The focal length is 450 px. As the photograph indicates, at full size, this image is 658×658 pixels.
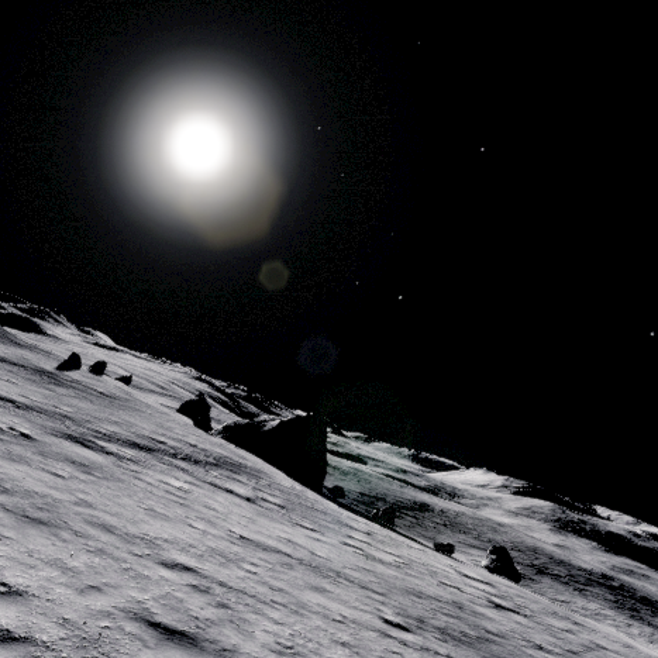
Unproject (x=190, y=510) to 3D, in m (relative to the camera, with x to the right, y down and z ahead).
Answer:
(-4.51, 5.85, 14.45)

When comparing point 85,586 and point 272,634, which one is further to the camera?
point 272,634

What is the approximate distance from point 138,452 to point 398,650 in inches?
541

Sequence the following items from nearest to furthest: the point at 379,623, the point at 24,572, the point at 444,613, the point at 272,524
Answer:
the point at 24,572 → the point at 379,623 → the point at 444,613 → the point at 272,524

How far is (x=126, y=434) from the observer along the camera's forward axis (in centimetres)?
2265

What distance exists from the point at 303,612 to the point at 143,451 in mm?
12815

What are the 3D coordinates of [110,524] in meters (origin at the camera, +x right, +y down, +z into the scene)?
(-5.31, 4.72, 10.67)

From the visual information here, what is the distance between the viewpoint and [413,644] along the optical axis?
36.7ft

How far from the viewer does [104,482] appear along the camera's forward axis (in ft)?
44.9

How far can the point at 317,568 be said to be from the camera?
13926 mm

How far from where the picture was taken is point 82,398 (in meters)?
28.5

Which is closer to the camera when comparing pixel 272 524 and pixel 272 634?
pixel 272 634

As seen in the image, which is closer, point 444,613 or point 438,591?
point 444,613

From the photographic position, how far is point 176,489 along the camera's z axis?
16.3m

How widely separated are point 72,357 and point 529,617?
41059 mm

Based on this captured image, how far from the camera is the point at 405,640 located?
1123cm

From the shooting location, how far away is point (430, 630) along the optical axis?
41.4ft

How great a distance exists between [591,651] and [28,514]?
1854 centimetres

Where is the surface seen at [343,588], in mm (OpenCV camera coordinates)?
(317, 7292, 13098)

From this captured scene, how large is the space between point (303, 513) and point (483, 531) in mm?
65918

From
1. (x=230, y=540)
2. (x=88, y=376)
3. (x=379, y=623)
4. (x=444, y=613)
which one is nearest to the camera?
(x=379, y=623)

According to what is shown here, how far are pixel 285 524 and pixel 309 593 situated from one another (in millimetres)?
6103

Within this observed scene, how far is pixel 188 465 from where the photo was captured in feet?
69.4
